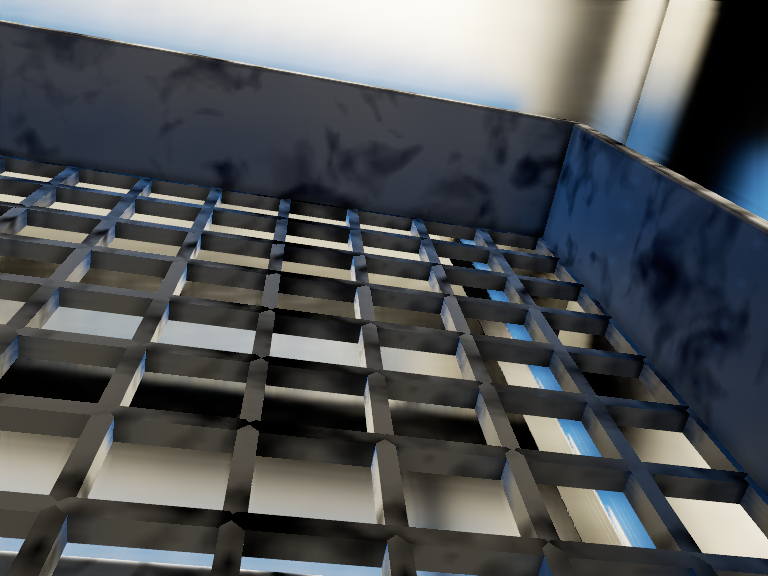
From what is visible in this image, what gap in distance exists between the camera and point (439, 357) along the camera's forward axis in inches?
22.46

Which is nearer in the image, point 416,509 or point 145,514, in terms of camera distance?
point 145,514

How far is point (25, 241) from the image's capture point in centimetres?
30.1

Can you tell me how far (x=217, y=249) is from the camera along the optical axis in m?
0.351

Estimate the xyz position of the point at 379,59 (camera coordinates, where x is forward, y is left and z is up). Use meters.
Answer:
(0.479, 0.003, 0.152)

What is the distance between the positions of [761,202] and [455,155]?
0.165 metres

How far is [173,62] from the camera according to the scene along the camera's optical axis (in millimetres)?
394

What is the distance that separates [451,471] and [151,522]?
89 mm

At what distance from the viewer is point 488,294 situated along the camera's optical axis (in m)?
0.368

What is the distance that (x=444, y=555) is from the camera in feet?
0.581

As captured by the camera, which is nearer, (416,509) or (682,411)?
(682,411)

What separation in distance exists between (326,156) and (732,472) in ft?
0.901

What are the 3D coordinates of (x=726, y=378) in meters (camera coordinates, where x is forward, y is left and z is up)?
(0.251, -0.119, -0.031)

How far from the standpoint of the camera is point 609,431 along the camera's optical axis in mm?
242

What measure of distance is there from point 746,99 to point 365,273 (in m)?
0.222

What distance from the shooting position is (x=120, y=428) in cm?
20.2

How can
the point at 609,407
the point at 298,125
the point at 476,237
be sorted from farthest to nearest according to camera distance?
the point at 476,237, the point at 298,125, the point at 609,407

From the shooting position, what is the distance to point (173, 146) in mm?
412

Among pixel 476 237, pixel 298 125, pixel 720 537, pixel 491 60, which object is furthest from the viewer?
pixel 491 60

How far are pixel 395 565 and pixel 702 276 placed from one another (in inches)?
6.81

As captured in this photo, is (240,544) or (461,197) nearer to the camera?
(240,544)

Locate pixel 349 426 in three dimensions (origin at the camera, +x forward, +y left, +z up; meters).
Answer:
(0.494, 0.024, -0.095)

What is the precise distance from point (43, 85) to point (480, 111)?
24.3 cm
